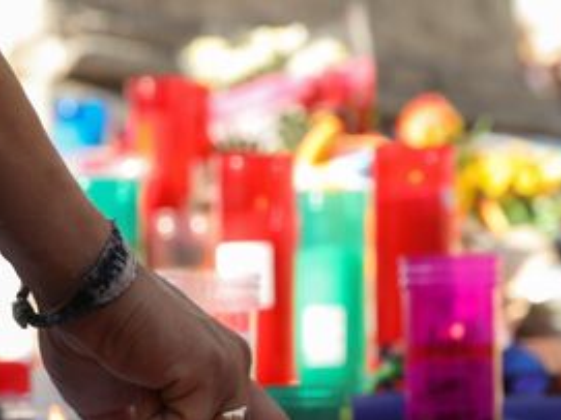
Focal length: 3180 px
Which object lies further away from the lens, the red candle located at (x=261, y=249) or the spot at pixel (x=520, y=201)? Use a full sentence.
Of the red candle located at (x=261, y=249) and the spot at pixel (x=520, y=201), the more distant from the viewpoint is the spot at pixel (x=520, y=201).

Answer this for the image: the spot at pixel (x=533, y=315) closer to the camera than the tall glass candle located at (x=452, y=383)?
No.

Please tell me the depth of the green candle located at (x=332, y=290) as seen from the camera. Use a full sentence.
The range from the camera to the green candle located at (x=332, y=290) is 2.36 metres.

Kindly provide the distance between the tall glass candle located at (x=452, y=383) and the red candle located at (x=261, y=249). Use a full sentence.
The Euclidean distance from the tall glass candle located at (x=452, y=383) to the red candle located at (x=261, y=249) measures 0.32 metres.

Please report the distance between the lens and the spot at pixel (x=261, y=191). Use a full sentence.
The distance between the lens and the spot at pixel (x=261, y=191) is 2.40 metres.

Along the viewing direction, how far away is the spot at pixel (x=468, y=414)? Use a full sentence.
From where the picture was taken, the spot at pixel (x=468, y=414) is about 2.09 metres away.

